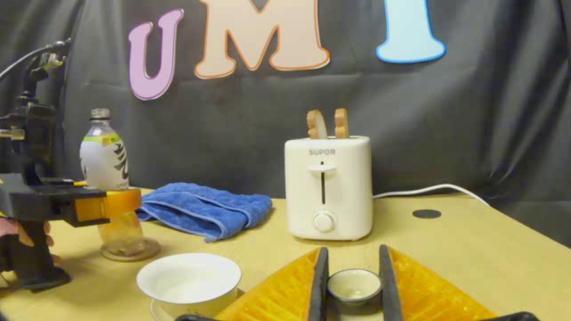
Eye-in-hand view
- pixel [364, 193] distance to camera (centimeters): 40.9
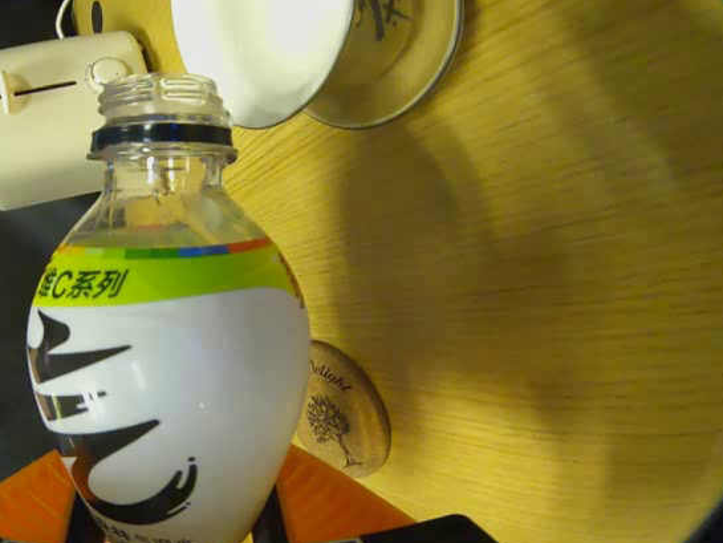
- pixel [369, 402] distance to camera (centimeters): 21.8
